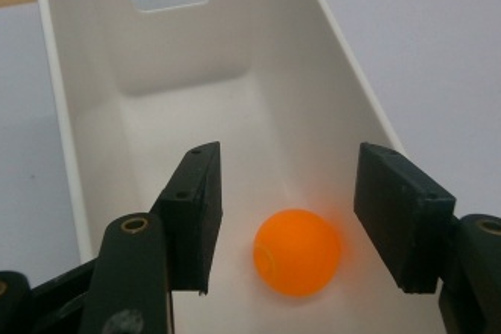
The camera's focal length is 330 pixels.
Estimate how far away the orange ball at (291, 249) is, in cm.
17.1
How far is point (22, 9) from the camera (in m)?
0.240
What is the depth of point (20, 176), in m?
0.193
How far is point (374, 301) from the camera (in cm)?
14.9
